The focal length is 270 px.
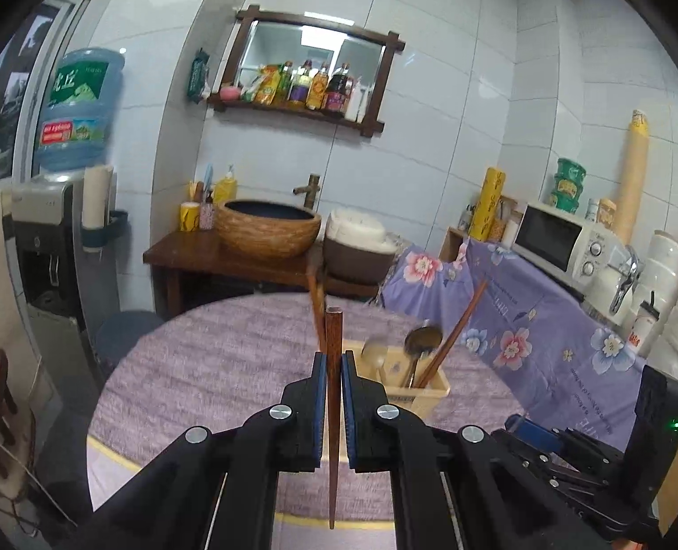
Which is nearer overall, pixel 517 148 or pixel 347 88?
pixel 347 88

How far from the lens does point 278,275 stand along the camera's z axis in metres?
0.817

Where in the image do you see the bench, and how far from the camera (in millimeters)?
[229, 260], 816 millimeters

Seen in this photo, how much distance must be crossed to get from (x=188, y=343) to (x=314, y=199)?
33.19 inches

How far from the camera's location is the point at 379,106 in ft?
3.500

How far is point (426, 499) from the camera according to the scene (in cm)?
4.1

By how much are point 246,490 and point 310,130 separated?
1240 mm

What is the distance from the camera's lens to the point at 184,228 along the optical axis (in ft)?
3.176

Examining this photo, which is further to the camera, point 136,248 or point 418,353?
point 136,248

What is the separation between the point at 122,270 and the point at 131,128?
0.511 m

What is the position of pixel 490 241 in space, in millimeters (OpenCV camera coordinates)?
(691, -160, 1106)

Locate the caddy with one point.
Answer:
(423, 387)

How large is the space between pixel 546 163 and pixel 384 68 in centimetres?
84.7

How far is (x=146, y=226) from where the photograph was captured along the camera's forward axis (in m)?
0.740

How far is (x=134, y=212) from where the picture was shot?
71.1 centimetres

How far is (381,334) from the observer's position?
0.614 m

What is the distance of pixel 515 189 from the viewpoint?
3.628ft

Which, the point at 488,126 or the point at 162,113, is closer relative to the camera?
the point at 162,113

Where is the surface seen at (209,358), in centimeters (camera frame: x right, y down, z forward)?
(-22.0, 14.0, 41.2)
